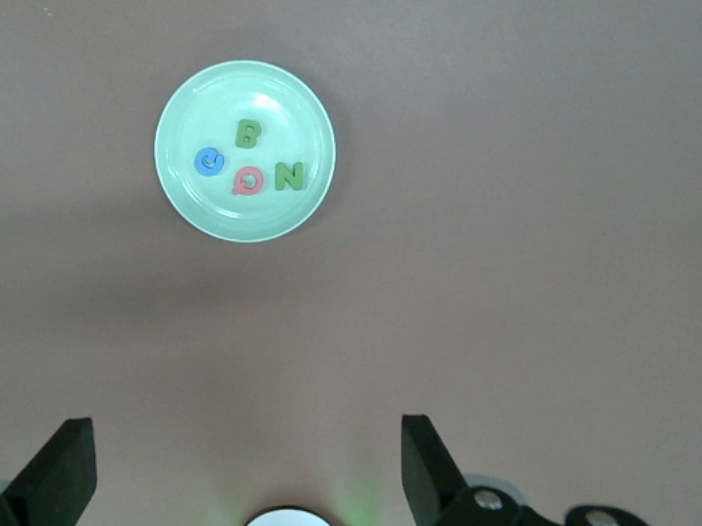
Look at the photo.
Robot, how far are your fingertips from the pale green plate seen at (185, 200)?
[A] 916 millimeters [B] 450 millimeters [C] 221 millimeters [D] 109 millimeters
[B]
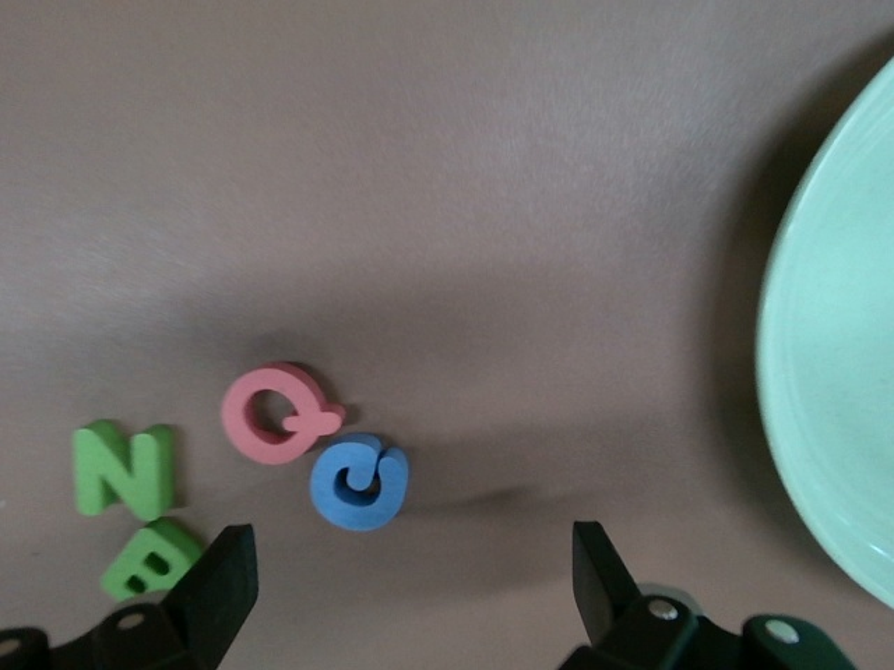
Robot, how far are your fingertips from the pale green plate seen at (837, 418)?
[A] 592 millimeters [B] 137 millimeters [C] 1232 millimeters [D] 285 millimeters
[B]
